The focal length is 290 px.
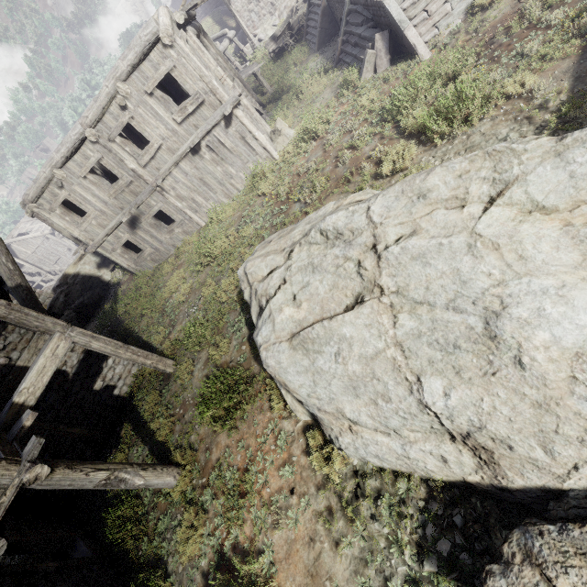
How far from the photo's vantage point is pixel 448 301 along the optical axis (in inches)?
133

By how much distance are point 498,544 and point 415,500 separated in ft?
3.02

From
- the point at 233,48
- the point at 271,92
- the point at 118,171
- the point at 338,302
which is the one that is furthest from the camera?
the point at 233,48

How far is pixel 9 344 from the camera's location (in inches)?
324

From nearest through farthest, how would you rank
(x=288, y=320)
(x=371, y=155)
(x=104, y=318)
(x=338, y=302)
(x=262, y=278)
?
(x=338, y=302)
(x=288, y=320)
(x=262, y=278)
(x=371, y=155)
(x=104, y=318)

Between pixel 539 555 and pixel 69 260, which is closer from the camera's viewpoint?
pixel 539 555

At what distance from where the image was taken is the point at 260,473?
558 cm

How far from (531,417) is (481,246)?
177 cm

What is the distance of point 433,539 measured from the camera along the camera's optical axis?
3635 millimetres

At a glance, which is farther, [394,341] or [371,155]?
[371,155]

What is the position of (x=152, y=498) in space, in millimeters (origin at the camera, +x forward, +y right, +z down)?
(7027, -3371, 4908)

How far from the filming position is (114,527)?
6.73m

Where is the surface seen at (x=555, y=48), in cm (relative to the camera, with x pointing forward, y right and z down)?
(625, 558, -522)

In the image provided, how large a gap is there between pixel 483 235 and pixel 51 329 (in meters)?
9.06

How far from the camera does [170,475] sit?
6.41 m

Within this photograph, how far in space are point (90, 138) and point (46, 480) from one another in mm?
11211

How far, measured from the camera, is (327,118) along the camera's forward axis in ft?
36.5

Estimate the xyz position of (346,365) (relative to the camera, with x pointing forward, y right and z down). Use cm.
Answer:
(409, 73, 100)

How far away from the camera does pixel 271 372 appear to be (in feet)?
16.0

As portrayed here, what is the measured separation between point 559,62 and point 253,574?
11.2m

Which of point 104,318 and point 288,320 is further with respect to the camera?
point 104,318

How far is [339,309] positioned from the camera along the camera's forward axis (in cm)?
437

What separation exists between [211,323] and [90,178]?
8516mm
